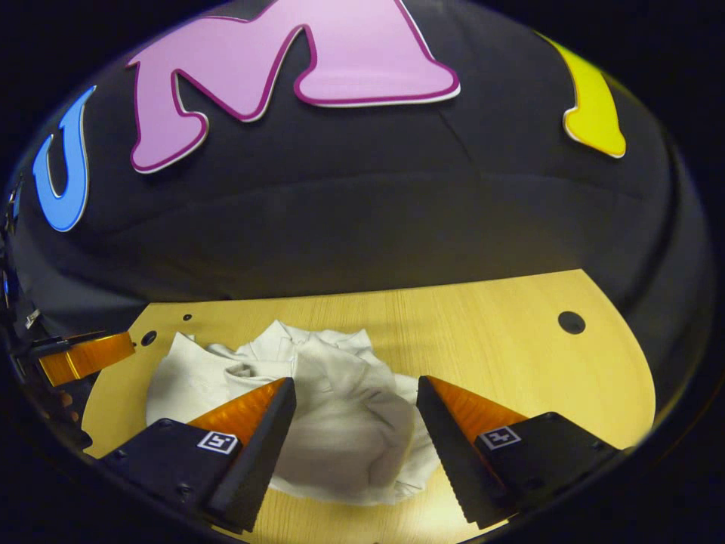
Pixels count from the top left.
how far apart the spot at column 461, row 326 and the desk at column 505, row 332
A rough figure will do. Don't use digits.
Seven centimetres
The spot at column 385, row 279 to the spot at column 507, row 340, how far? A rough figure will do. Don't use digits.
Twenty-one centimetres
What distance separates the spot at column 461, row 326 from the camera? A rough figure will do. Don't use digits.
Thirty-two centimetres
